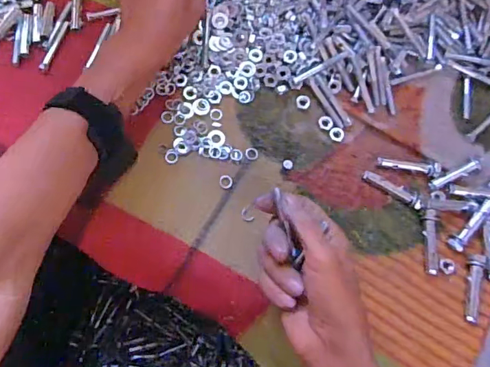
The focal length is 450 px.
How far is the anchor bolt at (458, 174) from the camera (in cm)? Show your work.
Opposite edges: (429, 188), (480, 162)
Real size: about 5.3 cm
Apparent size = sqrt((480 - 429)^2 + (188 - 162)^2) = 57 px
Depth = focal length * real size / apparent size = 450 * 5.3 / 57 = 41.8 cm
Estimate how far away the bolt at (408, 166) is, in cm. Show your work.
Opposite edges: (375, 164), (442, 171)
Real size: about 6.3 cm
Apparent size = sqrt((442 - 375)^2 + (171 - 164)^2) = 67 px
Depth = focal length * real size / apparent size = 450 * 6.3 / 67 = 42.3 cm
